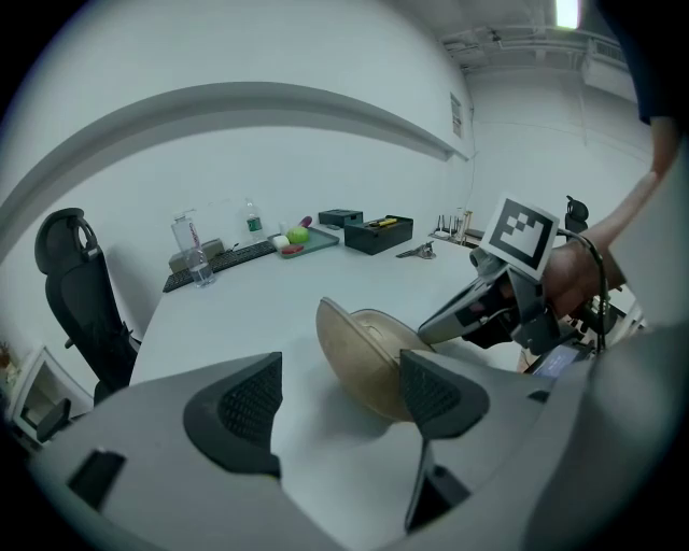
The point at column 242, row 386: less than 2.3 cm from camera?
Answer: no
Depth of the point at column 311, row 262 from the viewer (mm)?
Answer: 498
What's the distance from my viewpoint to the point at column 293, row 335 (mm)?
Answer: 255
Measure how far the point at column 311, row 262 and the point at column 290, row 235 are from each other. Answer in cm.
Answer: 23.0
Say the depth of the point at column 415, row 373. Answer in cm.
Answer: 6.9
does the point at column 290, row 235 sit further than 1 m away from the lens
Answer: no
